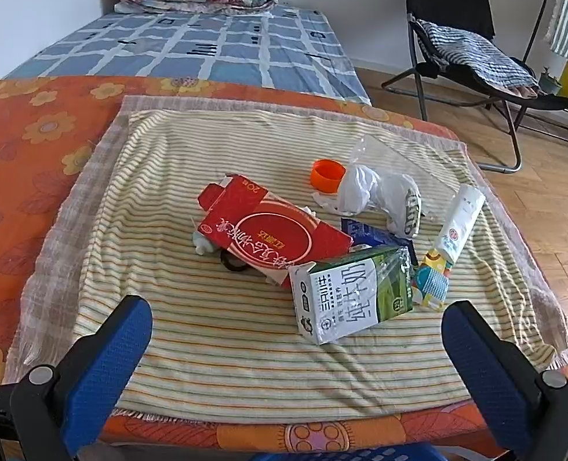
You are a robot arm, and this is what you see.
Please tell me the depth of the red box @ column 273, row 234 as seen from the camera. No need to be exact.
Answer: 14 inches.
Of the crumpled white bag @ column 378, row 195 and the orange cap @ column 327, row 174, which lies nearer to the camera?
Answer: The crumpled white bag.
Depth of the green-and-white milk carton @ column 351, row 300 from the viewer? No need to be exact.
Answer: 12 inches.
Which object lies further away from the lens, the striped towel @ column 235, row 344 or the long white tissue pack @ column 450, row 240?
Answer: The long white tissue pack.
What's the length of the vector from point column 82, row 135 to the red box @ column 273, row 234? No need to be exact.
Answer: 15 inches.
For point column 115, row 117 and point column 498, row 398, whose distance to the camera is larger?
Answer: Point column 115, row 117.
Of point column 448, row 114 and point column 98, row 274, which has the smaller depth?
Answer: Point column 98, row 274.
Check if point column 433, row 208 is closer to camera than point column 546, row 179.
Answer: Yep.
